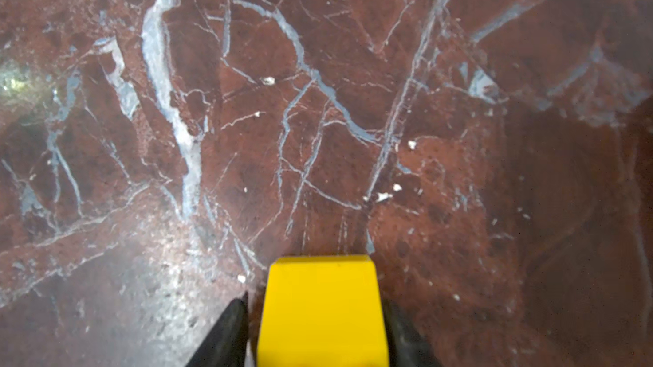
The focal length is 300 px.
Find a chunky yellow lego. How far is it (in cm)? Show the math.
Pixel: (321, 341)
Endpoints: (260, 330), (384, 330)
Apparent span = 384 - 260 = 124 px
Physical span ≈ 3.1 cm
Depth = focal length × physical span / apparent span = 300 × 3.1 / 124 = 7.5 cm
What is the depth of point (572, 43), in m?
0.11
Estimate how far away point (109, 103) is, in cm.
12.2
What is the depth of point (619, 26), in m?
0.11
